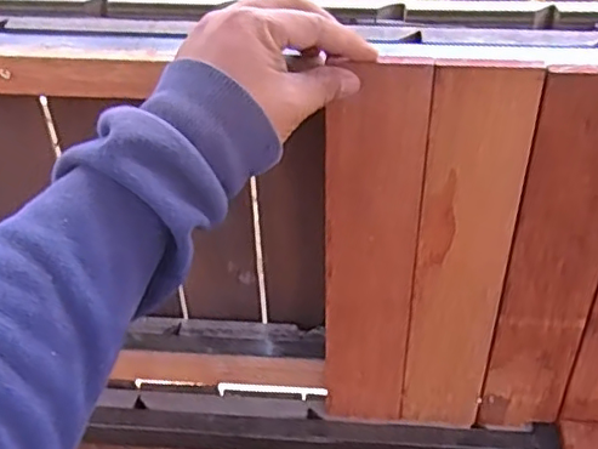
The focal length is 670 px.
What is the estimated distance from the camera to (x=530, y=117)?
1.364ft

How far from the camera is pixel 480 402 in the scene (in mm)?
577

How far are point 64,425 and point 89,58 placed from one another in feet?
0.789

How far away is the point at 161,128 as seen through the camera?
0.331 meters

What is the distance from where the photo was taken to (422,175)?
0.449 m

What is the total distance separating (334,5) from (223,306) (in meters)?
0.295

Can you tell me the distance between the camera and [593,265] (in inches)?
18.81

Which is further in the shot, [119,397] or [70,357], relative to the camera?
[119,397]

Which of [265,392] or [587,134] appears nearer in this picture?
[587,134]

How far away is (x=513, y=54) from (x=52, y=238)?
0.939 ft

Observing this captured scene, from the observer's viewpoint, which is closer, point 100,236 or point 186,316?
point 100,236

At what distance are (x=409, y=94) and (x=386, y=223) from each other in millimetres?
101

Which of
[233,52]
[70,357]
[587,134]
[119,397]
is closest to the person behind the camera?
[70,357]

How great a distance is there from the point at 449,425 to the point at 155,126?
400 mm

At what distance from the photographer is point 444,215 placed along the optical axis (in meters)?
0.465

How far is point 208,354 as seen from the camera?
23.63 inches

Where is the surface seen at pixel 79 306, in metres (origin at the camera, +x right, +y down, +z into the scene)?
(-0.100, 0.037, 0.308)

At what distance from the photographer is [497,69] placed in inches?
15.80

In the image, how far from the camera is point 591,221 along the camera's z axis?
45.7cm

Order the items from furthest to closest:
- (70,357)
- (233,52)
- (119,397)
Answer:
1. (119,397)
2. (233,52)
3. (70,357)

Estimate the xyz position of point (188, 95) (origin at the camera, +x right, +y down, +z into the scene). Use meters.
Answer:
(-0.057, -0.067, 0.351)

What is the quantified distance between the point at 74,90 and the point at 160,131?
6.55 inches

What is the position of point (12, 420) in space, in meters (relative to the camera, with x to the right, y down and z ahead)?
(-0.117, 0.080, 0.279)
